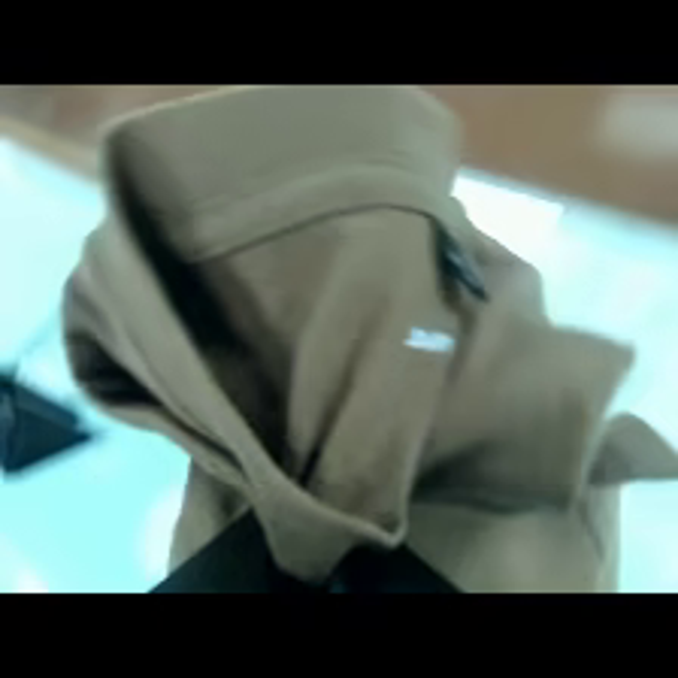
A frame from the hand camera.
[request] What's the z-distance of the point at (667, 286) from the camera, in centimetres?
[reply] 62.1 centimetres
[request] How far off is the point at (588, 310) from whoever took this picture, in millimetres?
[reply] 636 millimetres
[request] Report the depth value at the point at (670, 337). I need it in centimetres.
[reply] 59.5 centimetres
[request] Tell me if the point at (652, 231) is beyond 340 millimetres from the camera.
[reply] yes
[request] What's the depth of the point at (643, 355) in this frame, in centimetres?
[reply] 59.6 centimetres
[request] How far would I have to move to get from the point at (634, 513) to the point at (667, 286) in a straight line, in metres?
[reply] 0.218 metres
